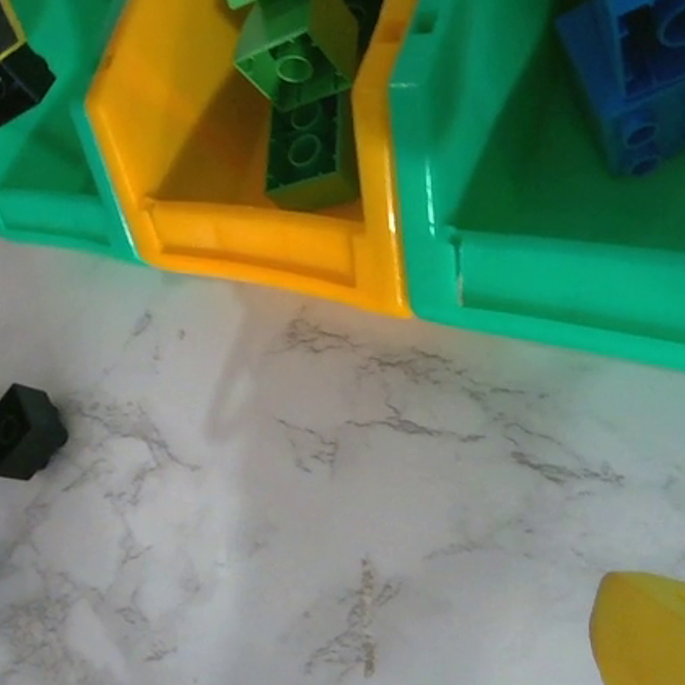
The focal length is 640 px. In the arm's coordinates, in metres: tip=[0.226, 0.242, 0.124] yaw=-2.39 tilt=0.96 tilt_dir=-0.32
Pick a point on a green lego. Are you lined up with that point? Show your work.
Green lego: at (298, 41)
Going straight down, the gripper lands at: (504, 604)
Offset right in the picture ≈ -0.032 m
Offset up in the picture ≈ 0.180 m
Picture right, in the arm's axes = (cos(yaw), sin(yaw)) = (cos(-2.39), sin(-2.39)) = (-0.731, -0.683)
Picture up, in the arm's axes = (-sin(yaw), cos(yaw)) = (0.683, -0.731)
Move = offset right × picture right + offset up × picture up = -0.032 × (-0.731, -0.683) + 0.180 × (0.683, -0.731) = (0.146, -0.110) m
Target = tip + move = (0.226, 0.242) + (0.146, -0.110) = (0.372, 0.132) m
Length of the move = √(0.146² + (-0.110)²) = 0.183 m
Lined up (within 0.02 m)? 0.183 ≥ 0.02, so no
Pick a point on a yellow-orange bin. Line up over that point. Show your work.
Yellow-orange bin: at (179, 122)
Going straight down, the gripper lands at: (504, 604)
Offset right in the picture ≈ -0.091 m
Offset up in the picture ≈ 0.178 m
Picture right, in the arm's axes = (cos(yaw), sin(yaw)) = (cos(-2.39), sin(-2.39)) = (-0.731, -0.683)
Picture up, in the arm's axes = (-sin(yaw), cos(yaw)) = (0.683, -0.731)
Move = offset right × picture right + offset up × picture up = -0.091 × (-0.731, -0.683) + 0.178 × (0.683, -0.731) = (0.188, -0.068) m
Target = tip + move = (0.226, 0.242) + (0.188, -0.068) = (0.414, 0.174) m
Length of the move = √(0.188² + (-0.068)²) = 0.200 m
Lined up before moving (within 0.02 m)? 0.200 ≥ 0.02, so no
